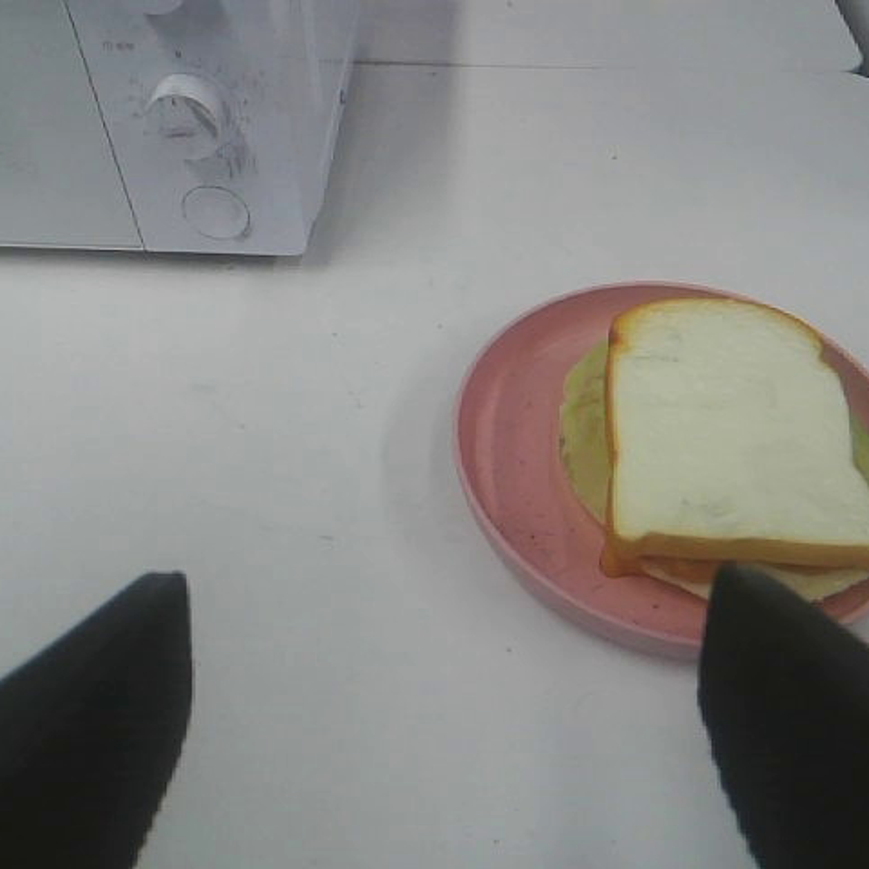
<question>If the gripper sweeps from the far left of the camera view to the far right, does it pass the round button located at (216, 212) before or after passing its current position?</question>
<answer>Before.</answer>
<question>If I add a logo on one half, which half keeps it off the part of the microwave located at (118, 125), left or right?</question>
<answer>Right.</answer>
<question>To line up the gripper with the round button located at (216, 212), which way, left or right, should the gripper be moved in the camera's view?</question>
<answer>Left.</answer>
